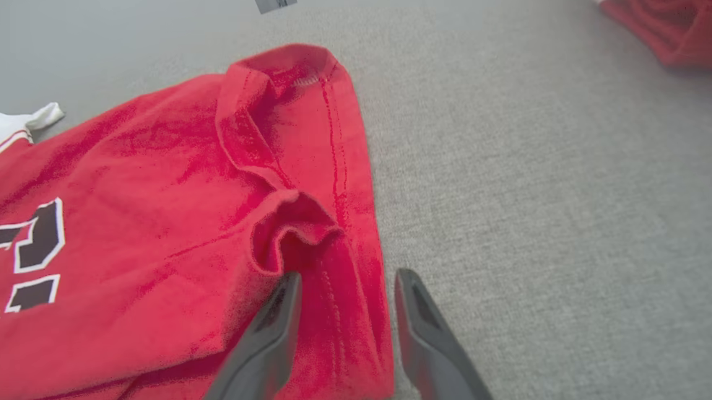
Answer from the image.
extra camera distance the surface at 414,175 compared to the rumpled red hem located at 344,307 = 3.7 cm
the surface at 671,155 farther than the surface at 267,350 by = 6.6 cm
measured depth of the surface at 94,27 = 64.8 cm
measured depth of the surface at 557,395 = 10.0 cm
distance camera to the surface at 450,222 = 14.4 cm
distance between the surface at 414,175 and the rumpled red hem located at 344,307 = 6.9 cm
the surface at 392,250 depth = 14.2 cm
